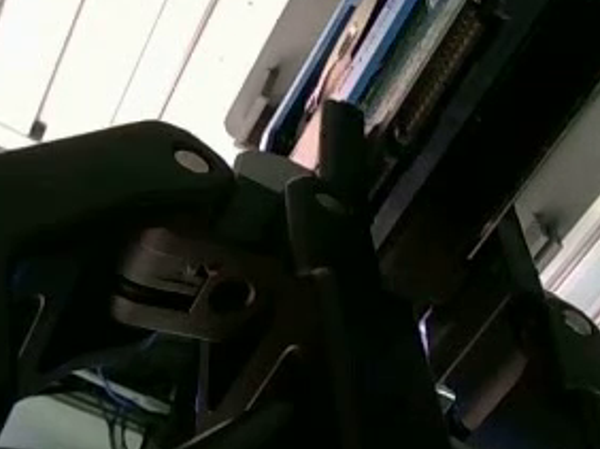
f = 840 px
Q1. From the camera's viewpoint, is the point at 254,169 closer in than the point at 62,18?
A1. yes

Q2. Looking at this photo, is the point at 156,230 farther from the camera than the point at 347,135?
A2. no

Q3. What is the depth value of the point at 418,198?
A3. 130 mm

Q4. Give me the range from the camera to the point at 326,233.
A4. 109 mm

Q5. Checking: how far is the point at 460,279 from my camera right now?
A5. 136 mm

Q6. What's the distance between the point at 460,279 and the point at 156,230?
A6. 55 mm

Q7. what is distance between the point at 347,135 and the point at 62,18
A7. 369 mm

